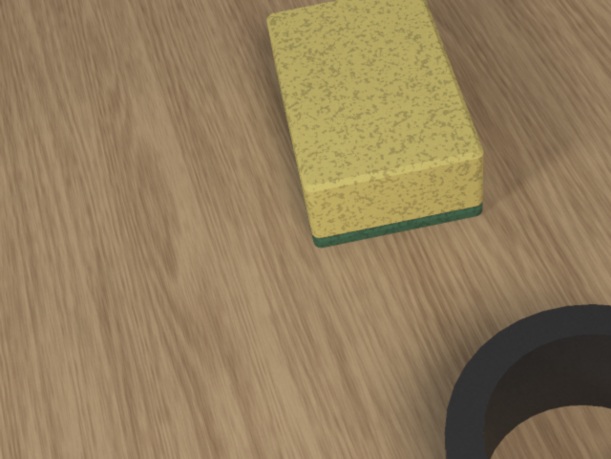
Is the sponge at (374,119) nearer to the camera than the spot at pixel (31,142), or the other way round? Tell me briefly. the sponge at (374,119)
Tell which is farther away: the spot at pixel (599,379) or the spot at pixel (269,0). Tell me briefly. The spot at pixel (269,0), by depth.
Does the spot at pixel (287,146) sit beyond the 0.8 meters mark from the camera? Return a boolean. False
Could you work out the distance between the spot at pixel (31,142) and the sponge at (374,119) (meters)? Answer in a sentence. It comes to 0.178 meters.
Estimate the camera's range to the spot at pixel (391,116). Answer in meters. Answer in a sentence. I'd say 0.442 meters.
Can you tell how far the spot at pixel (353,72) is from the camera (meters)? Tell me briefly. Close to 0.462 meters.
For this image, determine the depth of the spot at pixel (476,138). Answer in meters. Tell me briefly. 0.430 meters.
